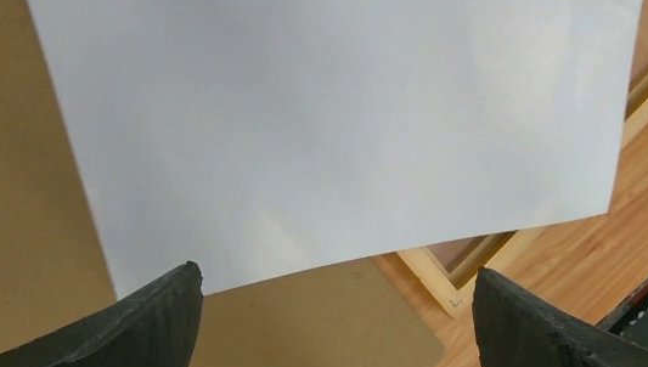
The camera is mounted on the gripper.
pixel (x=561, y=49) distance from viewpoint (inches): 11.3
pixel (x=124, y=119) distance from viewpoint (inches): 11.0
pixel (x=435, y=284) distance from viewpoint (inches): 13.1
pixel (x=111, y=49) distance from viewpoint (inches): 10.8
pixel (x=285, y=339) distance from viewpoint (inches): 12.6
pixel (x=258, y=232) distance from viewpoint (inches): 12.1
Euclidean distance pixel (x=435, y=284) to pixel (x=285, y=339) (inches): 4.0
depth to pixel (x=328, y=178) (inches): 11.8
